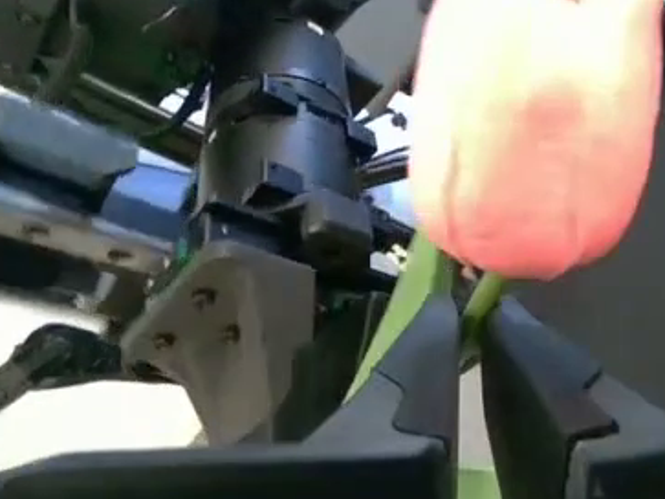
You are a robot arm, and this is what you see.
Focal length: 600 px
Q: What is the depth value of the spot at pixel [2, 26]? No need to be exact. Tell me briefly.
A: Roughly 21 centimeters from the viewpoint.
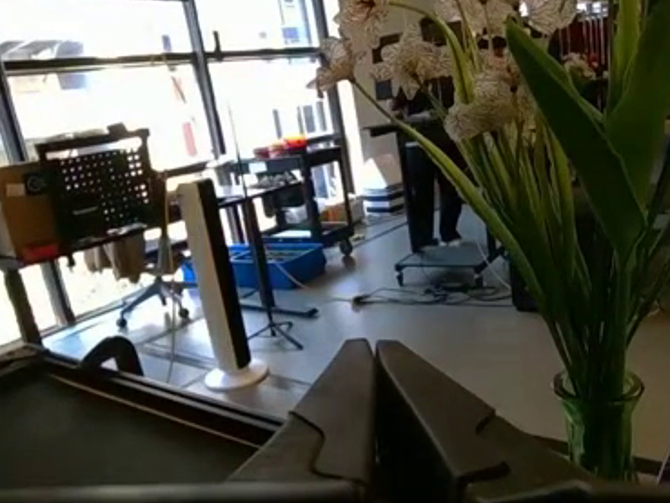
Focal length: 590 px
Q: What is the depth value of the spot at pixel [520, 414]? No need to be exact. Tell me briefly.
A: Roughly 208 centimeters from the viewpoint.
